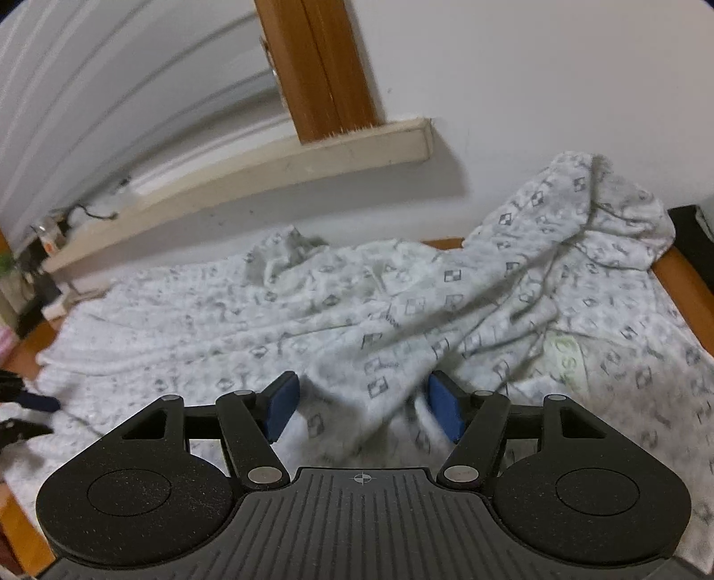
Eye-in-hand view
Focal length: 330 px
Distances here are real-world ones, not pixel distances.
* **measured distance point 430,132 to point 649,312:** 202 mm
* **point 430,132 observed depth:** 233 mm
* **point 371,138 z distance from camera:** 222 mm
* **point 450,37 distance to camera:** 187 mm
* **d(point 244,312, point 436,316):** 159 mm
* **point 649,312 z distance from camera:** 149 mm
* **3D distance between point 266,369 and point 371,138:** 173 mm
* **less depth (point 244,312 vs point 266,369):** point 266,369
